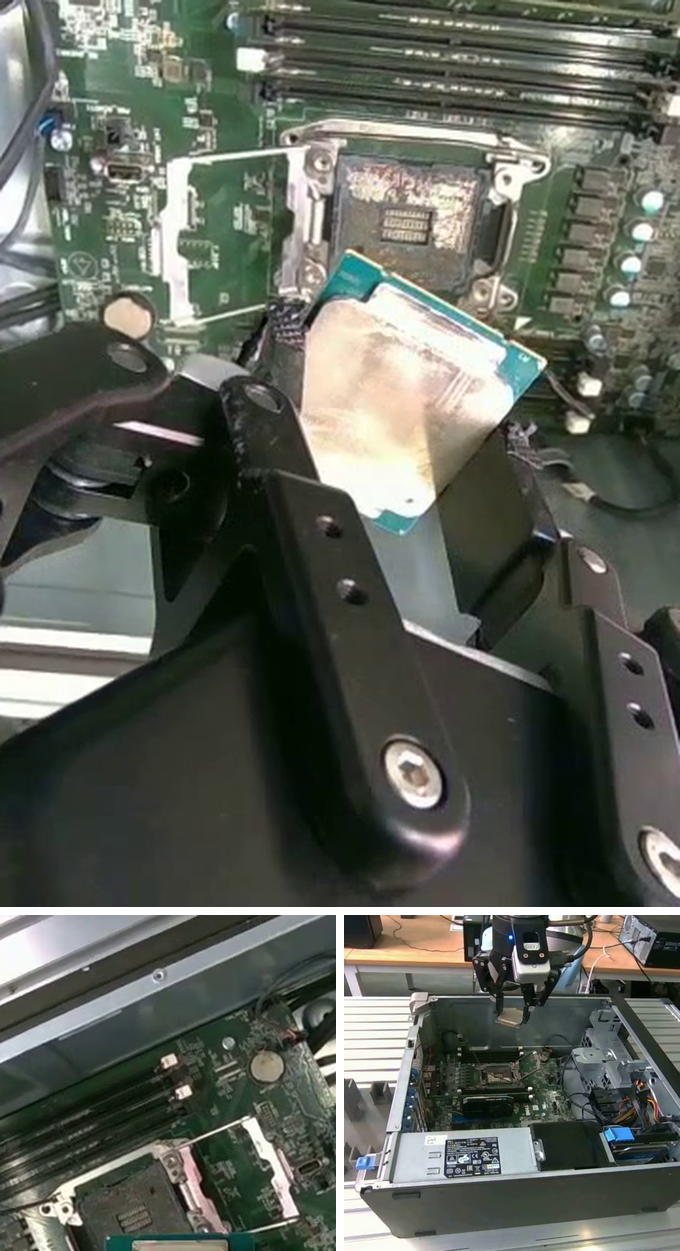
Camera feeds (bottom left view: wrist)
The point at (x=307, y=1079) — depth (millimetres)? Its depth is about 333 mm.
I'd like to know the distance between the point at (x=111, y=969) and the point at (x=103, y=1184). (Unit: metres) Straight line: 0.170 m.
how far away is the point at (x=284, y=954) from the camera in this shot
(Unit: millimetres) Maybe 262 mm.
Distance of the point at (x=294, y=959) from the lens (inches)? Estimated at 11.2 in.
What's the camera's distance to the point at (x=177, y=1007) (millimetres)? About 270 mm.
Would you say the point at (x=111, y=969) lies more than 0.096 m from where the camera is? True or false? True.
